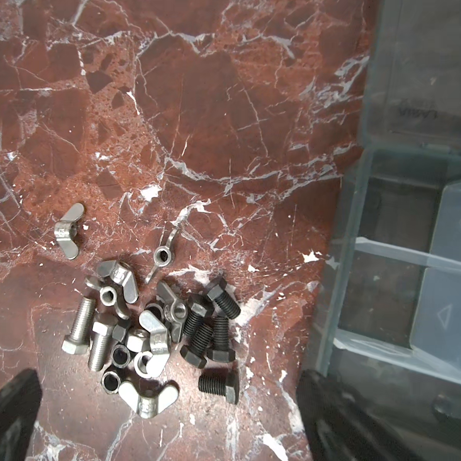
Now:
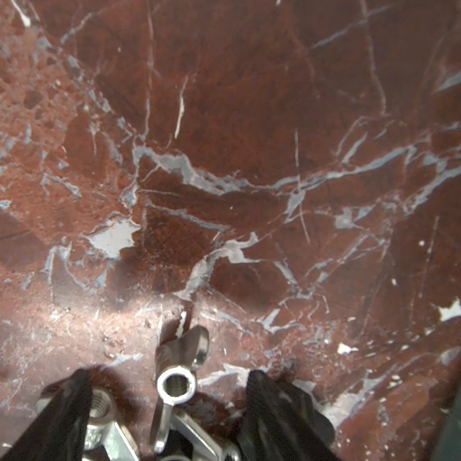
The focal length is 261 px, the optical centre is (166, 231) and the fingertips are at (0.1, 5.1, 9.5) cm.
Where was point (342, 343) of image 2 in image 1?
[250, 265]
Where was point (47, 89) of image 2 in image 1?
[139, 134]
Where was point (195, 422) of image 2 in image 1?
[169, 288]
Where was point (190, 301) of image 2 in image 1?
[177, 226]
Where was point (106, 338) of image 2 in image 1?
[136, 239]
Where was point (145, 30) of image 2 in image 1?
[176, 119]
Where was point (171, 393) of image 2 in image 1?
[159, 261]
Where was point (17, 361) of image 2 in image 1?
[95, 243]
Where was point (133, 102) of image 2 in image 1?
[168, 141]
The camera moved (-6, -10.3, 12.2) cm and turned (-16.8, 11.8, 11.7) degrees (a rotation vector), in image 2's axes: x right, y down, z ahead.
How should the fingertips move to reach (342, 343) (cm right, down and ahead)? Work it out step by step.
Match in image 1: (250, 265)
Lens distortion: small
Without the rotation = (250, 265) rotated by (16.8, -11.8, -11.7) degrees = (192, 176)
Shift in y = 176 - 343 = -167 px
Pixels from centre = 176 - 231 = -55 px
Depth = (focal length * move down - pixels from centre * move ahead) / shift = (261 * (-10.3) - (-55) * 12.2) / (-167) = (-2688.3 - (-671)) / (-167) = -2017.3 / (-167) = 12.1 cm
Right of the camera: about 8.2 cm
Down from the camera: about 4.9 cm
From the fingertips = (right, down, depth) - fingertips = (8.2, 4.9, 12.1) - (0.1, 5.1, 9.5) = (8.1, -0.2, 2.6) cm
Between the fingers? no
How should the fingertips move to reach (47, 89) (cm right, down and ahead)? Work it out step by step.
Match in image 1: (139, 134)
Lens distortion: small, but non-square pixels can throw off triangulation
Depth: about 9.7 cm
Right of the camera: about -4.4 cm
Down from the camera: about -4.9 cm
From the fingertips = (right, down, depth) - fingertips = (-4.4, -4.9, 9.7) - (0.1, 5.1, 9.5) = (-4.5, -10.0, 0.2) cm
Between the fingers? no
